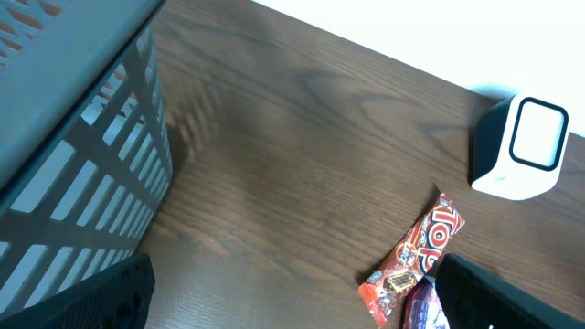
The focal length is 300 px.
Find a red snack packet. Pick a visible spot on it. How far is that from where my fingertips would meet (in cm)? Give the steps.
Where the fingertips would meet: at (291, 270), depth ≈ 9.5 cm
Red snack packet: at (415, 254), depth ≈ 35.2 cm
Forward = object depth − fingertip depth = 35.2 − 9.5 = 25.7 cm
Right of the fingertips ≈ 14.5 cm
Down from the fingertips ≈ 7.3 cm
Straight-line distance = √(forward² + right² + down²) = √(25.7² + 14.5² + 7.3²) = 30.4 cm
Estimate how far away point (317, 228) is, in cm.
35.3
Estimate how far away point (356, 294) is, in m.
0.337
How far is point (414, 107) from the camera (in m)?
0.439
